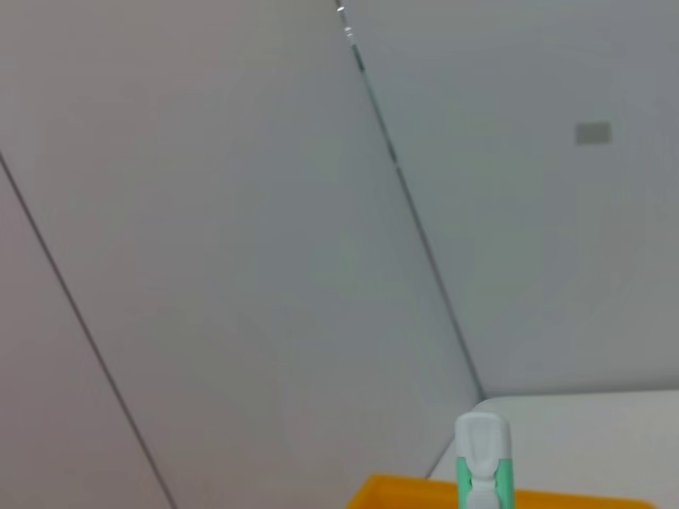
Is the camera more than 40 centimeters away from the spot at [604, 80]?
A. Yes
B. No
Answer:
A
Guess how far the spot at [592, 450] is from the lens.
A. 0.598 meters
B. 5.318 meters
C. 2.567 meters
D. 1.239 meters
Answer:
A
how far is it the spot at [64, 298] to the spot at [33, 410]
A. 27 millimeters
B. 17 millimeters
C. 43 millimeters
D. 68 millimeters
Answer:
D
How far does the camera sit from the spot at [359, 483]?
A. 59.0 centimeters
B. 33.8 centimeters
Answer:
A
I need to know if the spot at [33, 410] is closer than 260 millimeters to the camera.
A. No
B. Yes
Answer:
A
